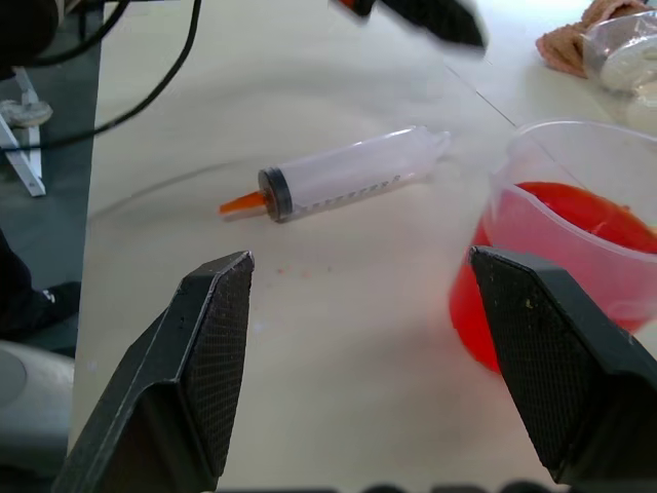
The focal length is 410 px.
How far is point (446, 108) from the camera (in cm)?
38.7
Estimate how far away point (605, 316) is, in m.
0.07
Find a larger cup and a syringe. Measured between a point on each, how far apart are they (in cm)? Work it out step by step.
Larger cup: at (541, 158), depth: about 20.8 cm
Syringe: at (311, 184), depth: about 27.7 cm
Offset across the image: about 12.0 cm
Depth offset = 27.7 - 20.8 = 6.9 cm
Straight-line distance = sqrt(offset across the image^2 + depth offset^2) = sqrt(12.0^2 + 6.9^2) = 13.8 cm
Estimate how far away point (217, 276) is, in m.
0.08
